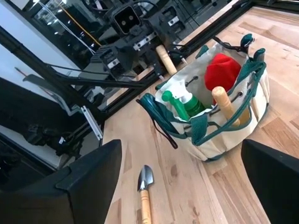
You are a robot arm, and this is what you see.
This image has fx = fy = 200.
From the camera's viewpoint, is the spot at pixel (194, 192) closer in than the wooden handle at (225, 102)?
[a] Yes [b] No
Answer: b
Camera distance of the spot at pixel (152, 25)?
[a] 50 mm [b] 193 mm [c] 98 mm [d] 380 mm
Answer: d
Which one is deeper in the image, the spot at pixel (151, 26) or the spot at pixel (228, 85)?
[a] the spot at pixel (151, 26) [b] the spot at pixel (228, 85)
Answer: a
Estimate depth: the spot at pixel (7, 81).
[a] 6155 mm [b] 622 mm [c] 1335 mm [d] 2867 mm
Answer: d
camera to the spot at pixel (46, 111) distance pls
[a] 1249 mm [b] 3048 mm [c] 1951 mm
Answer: b
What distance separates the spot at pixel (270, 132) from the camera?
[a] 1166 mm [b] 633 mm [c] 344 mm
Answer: c
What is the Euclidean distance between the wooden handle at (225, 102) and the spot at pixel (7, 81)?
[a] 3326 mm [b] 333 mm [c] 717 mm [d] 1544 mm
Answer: a
